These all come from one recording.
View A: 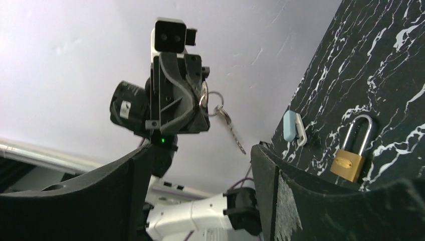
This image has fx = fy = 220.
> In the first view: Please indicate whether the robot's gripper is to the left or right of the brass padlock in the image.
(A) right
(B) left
B
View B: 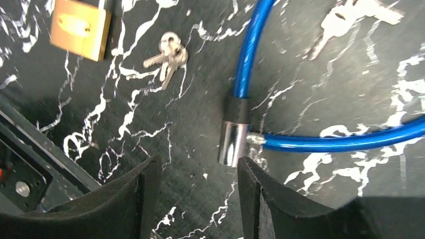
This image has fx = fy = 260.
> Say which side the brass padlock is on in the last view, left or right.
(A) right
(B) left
B
